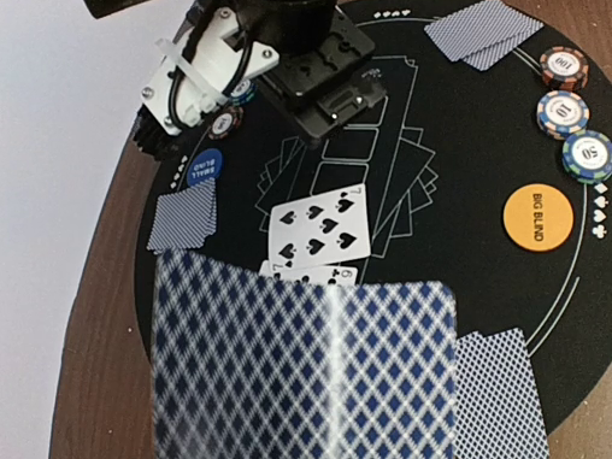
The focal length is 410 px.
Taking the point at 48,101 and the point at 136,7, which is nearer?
the point at 48,101

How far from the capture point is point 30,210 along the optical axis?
0.42 meters

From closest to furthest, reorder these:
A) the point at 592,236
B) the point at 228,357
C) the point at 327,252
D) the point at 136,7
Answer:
the point at 228,357
the point at 592,236
the point at 327,252
the point at 136,7

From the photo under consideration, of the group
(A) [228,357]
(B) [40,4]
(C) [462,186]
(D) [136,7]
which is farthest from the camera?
(D) [136,7]

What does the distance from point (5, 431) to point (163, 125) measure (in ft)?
1.45

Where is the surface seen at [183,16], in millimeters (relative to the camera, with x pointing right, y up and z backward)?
(-218, 375, -628)

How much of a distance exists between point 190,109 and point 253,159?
7.15 inches

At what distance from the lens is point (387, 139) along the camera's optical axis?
0.32 meters

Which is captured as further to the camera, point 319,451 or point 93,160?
point 93,160

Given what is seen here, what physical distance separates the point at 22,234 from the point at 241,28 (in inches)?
15.23

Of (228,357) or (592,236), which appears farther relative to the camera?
(592,236)

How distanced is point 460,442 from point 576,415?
2.93 inches

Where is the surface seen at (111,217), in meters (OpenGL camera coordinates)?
(-0.250, 0.017, -0.481)

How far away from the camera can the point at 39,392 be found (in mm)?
408

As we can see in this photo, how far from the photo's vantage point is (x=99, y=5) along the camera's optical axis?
0.13 meters

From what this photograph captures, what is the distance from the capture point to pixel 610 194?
221 mm

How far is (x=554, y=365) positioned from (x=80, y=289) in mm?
512

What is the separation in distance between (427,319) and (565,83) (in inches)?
11.19

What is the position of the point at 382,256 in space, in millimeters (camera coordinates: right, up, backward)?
(55, -19, -286)

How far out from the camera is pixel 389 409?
0.213 feet

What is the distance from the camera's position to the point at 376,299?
73 mm

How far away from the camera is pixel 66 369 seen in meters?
0.42

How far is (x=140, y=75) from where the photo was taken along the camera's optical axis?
1.838ft
